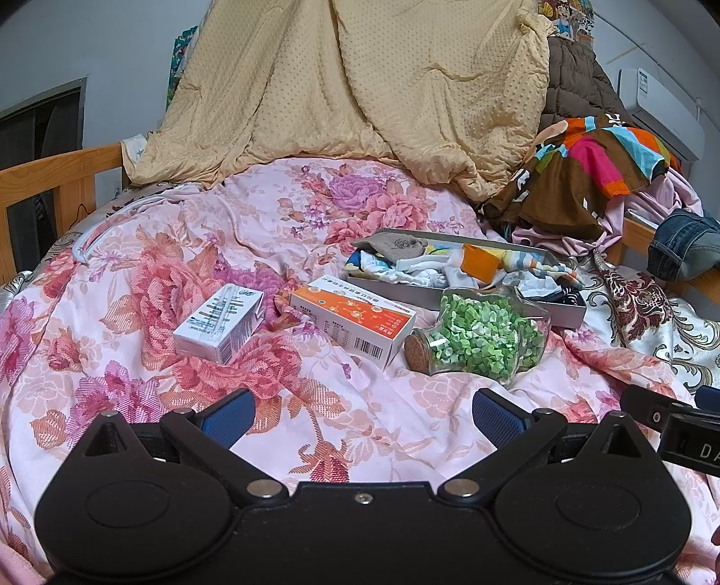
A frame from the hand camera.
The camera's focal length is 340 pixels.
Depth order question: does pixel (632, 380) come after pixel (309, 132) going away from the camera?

no

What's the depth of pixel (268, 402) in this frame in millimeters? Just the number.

247

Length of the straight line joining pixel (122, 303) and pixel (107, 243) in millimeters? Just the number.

88

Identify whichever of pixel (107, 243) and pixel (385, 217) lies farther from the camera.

pixel (385, 217)

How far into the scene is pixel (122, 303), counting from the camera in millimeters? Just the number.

257

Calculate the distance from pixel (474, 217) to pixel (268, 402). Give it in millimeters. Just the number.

693

